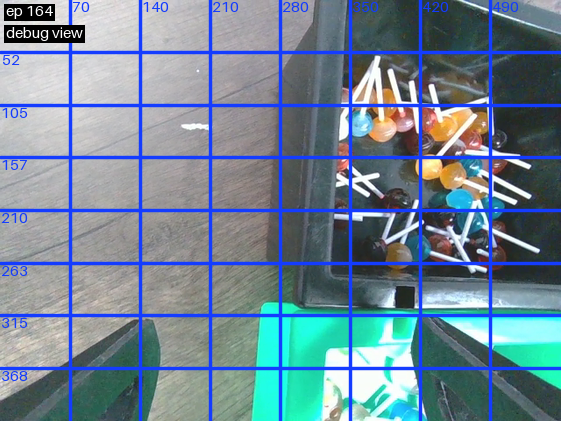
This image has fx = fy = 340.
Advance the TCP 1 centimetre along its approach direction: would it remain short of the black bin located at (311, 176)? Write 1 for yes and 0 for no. 1
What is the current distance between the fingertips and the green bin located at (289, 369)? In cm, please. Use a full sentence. The green bin located at (289, 369) is located 1.0 centimetres from the end effector's fingertips.
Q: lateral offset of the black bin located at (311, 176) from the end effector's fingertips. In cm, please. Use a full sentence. The lateral shift required before the jaws line up with the black bin located at (311, 176) is 0.7 centimetres to the right.
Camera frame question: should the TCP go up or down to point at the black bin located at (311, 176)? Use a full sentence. In this camera frame, the fingers aim at the black bin located at (311, 176) once they move up.
